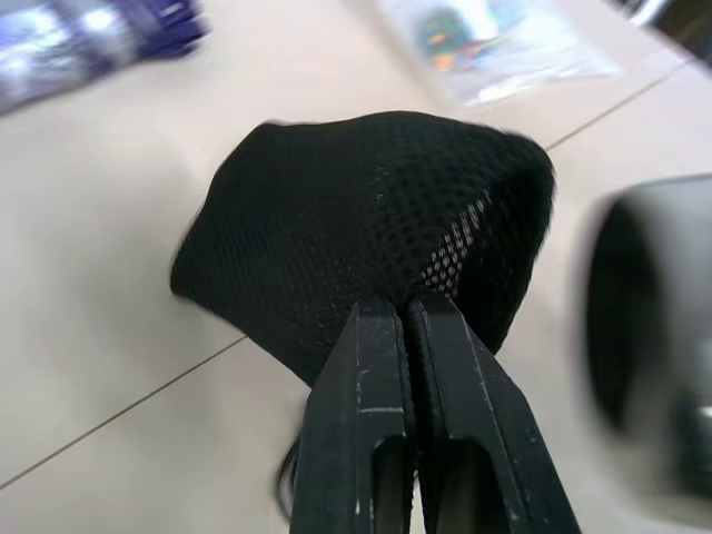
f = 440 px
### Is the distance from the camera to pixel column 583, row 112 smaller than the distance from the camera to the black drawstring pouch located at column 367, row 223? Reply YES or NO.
NO

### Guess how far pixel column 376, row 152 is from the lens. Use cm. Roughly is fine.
12 cm

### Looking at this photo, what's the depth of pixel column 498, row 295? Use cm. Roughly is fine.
12 cm

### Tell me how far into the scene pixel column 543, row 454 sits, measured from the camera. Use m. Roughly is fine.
0.06 m

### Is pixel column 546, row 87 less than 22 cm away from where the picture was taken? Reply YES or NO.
NO

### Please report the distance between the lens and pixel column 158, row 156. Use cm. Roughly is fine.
24 cm

